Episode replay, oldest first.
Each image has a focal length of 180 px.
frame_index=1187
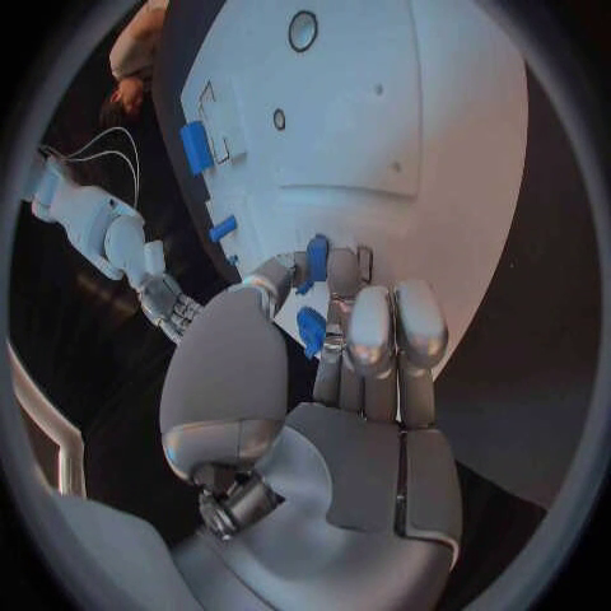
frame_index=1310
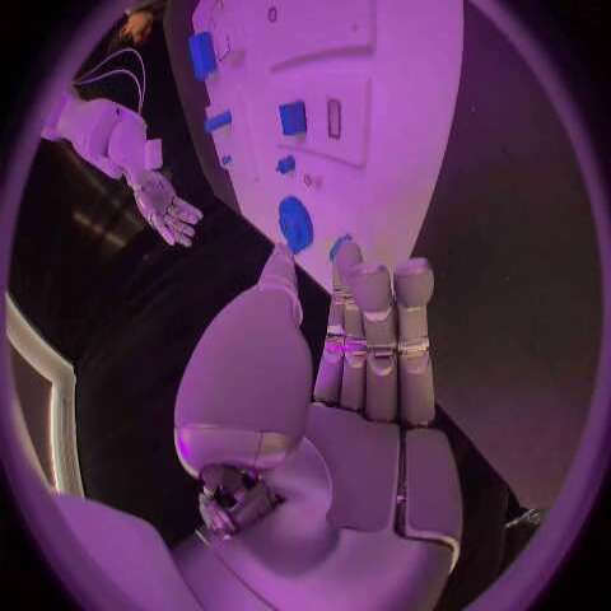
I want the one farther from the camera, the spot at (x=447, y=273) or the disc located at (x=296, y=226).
the disc located at (x=296, y=226)
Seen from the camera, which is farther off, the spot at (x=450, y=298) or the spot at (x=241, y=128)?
the spot at (x=241, y=128)
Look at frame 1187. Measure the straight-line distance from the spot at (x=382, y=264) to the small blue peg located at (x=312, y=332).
0.132 m
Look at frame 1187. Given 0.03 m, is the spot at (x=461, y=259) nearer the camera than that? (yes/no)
no
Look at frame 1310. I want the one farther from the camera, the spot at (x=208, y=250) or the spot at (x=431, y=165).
the spot at (x=208, y=250)
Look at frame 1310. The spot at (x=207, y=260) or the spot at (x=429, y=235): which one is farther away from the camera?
the spot at (x=207, y=260)
